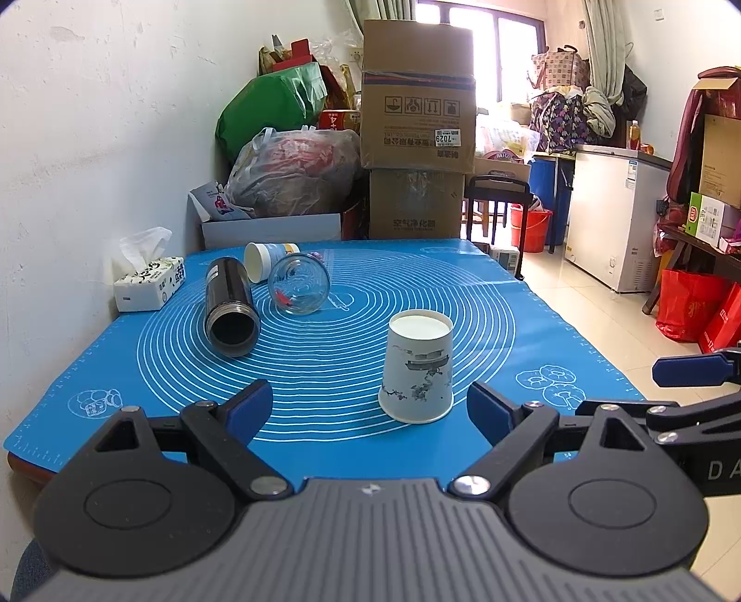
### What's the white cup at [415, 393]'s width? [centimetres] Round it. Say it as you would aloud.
five centimetres

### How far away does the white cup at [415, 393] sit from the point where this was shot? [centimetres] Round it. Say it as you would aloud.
twenty-seven centimetres

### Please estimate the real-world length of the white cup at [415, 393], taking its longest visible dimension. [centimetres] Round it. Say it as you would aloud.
ten centimetres

